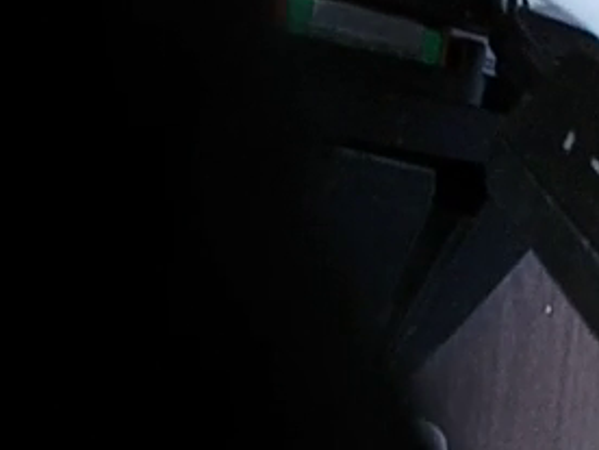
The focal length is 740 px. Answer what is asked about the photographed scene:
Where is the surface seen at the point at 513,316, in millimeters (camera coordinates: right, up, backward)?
(107, -46, -358)

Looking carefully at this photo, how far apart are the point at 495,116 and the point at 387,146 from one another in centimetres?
2.1

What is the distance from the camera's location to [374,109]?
0.361 feet

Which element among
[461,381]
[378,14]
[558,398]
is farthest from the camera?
[558,398]

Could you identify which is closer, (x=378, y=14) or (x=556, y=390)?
(x=378, y=14)

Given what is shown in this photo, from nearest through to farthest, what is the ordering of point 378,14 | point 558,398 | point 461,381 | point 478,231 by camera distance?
point 378,14, point 478,231, point 461,381, point 558,398

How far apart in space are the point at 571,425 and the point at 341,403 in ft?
0.902

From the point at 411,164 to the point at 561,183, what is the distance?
4.5 centimetres

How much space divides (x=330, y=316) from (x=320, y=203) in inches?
1.00

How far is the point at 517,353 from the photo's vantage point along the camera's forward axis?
353 millimetres

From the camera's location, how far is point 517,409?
0.342 meters

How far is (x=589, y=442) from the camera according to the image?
377 millimetres

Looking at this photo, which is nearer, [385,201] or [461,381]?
[385,201]

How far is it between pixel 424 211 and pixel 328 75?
29mm

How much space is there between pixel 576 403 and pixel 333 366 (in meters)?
0.287

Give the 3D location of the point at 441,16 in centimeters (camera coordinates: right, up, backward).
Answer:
(2.3, 3.2, -11.1)

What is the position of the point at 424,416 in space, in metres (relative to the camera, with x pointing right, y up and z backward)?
(0.053, -0.080, -0.300)

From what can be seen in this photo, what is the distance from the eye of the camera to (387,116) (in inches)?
4.38

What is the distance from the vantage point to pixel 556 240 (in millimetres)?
73

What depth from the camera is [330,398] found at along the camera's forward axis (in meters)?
0.144

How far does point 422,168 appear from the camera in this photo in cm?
11.7

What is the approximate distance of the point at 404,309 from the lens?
0.443 feet

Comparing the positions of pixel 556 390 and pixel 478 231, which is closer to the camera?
pixel 478 231
